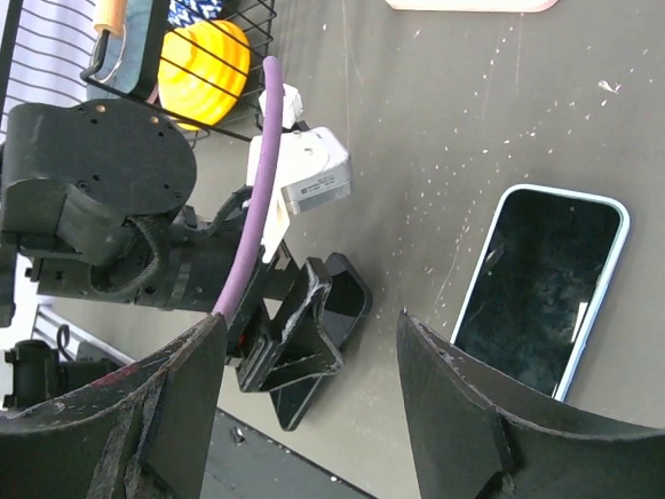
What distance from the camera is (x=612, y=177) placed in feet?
0.90

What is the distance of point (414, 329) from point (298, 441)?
30.5 centimetres

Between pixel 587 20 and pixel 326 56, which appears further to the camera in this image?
pixel 326 56

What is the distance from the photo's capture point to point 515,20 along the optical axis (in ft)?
1.08

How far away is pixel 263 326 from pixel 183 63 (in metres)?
0.31

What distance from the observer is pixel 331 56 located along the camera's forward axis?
1.440 ft

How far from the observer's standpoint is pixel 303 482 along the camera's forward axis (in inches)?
14.74

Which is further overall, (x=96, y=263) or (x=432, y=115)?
(x=432, y=115)

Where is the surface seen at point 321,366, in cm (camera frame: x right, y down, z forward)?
(-0.8, 8.3, 31.5)

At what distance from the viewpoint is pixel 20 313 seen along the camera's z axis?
2.528ft

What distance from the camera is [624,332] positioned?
0.845ft

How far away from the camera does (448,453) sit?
9.1cm

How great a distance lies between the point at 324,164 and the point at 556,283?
15.8 centimetres

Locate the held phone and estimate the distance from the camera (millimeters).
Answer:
(353, 306), 362 millimeters

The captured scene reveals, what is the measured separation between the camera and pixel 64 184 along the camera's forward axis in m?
0.17

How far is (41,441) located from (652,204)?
1.007 ft

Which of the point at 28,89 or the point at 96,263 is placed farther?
the point at 28,89

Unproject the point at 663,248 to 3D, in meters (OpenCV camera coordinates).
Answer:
(0.186, 0.000, 0.253)
